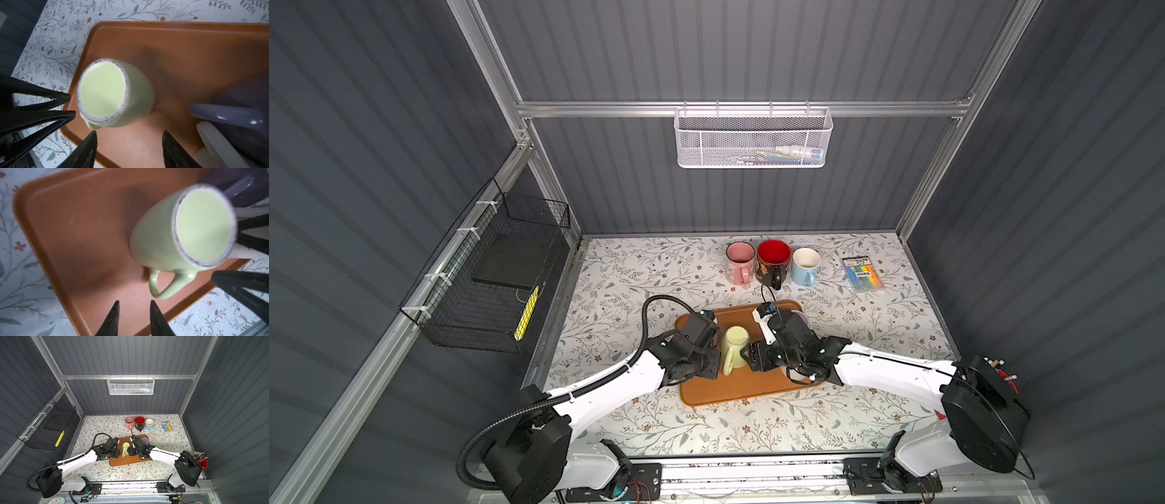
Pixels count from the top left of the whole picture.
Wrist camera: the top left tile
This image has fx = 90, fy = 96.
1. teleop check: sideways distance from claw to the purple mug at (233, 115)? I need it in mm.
88 mm right, approximately.
